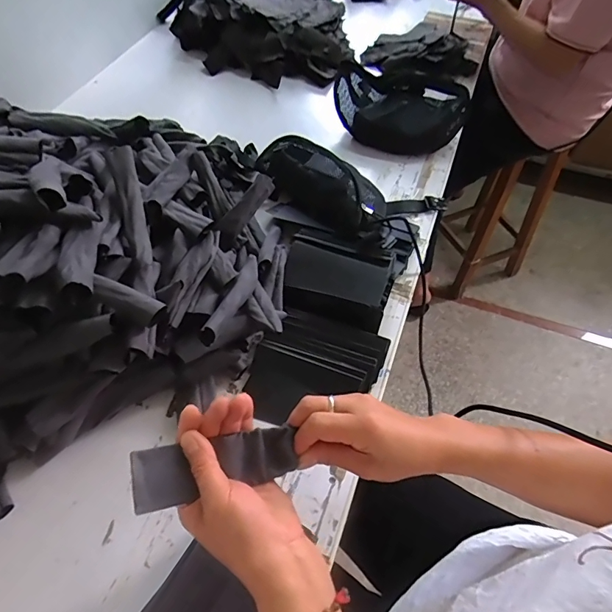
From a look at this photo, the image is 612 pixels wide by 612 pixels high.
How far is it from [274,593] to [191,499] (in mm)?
92

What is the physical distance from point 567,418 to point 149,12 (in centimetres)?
183.1

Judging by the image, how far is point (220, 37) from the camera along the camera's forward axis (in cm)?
102.2

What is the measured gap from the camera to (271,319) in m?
0.552

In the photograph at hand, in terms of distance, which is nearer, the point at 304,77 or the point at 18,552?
the point at 18,552

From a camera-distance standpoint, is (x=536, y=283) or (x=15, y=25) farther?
(x=536, y=283)

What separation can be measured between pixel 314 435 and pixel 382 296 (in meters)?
0.316

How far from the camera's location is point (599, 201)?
190.0cm

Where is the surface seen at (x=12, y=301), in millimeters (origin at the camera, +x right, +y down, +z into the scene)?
(-292, -4, 426)

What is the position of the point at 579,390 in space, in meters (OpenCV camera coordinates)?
(0.969, 0.301, 1.519)

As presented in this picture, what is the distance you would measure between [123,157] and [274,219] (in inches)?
10.81

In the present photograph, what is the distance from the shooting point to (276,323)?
548mm

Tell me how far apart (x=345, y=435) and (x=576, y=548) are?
16.5 centimetres

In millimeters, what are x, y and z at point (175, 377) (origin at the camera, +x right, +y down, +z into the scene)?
(-167, 92, 548)

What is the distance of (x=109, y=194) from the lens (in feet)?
1.710

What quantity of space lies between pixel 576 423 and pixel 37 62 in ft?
6.691

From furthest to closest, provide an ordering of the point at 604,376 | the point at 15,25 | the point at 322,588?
the point at 604,376
the point at 15,25
the point at 322,588

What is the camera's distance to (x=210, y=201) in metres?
0.631

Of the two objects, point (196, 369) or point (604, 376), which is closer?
point (196, 369)

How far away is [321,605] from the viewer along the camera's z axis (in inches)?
12.11

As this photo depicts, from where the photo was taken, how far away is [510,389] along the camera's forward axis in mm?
1510

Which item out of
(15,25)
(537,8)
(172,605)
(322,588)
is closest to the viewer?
(322,588)

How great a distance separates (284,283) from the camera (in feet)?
2.056
